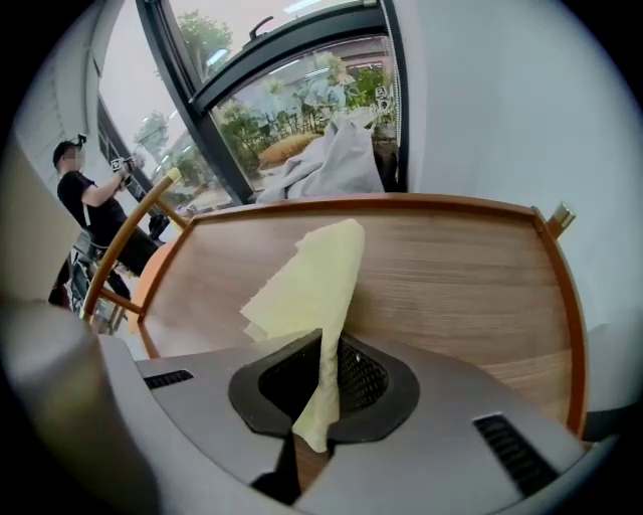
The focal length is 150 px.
Q1. Can you tell how far the cloth @ (306, 277) is from the camera?
A) 6.4 cm
B) 12.8 cm
A1. B

Q2. Looking at this photo, what's the depth of the spot at pixel (323, 223)?
A) 10.6 cm
B) 6.4 cm
C) 3.9 cm
D) 17.4 cm
A2. D

Q3. What's the range from the camera to the spot at pixel (198, 294)?
A) 9.0 cm
B) 17.3 cm
C) 4.6 cm
D) 33.6 cm
A3. B

Q4. Distance of the spot at pixel (294, 215) from the lens?
A) 145.7 cm
B) 38.5 cm
C) 19.8 cm
D) 74.9 cm
A4. C

Q5. Give me the range from the camera to the spot at pixel (355, 243).
A) 38.8 cm
B) 10.3 cm
C) 19.9 cm
D) 5.3 cm
A5. B

Q6. What's the distance from my viewpoint to the spot at pixel (458, 171)?
A) 21.9 cm
B) 5.9 cm
C) 11.3 cm
A6. A

Q7. The spot at pixel (365, 264) is how far from the camera?
A) 8.4 cm
B) 3.4 cm
C) 13.3 cm
D) 5.3 cm
A7. C

Q8. Tell me if the spot at pixel (350, 373) is nearer to the camera than 5 cm.
A) Yes
B) No
A8. B

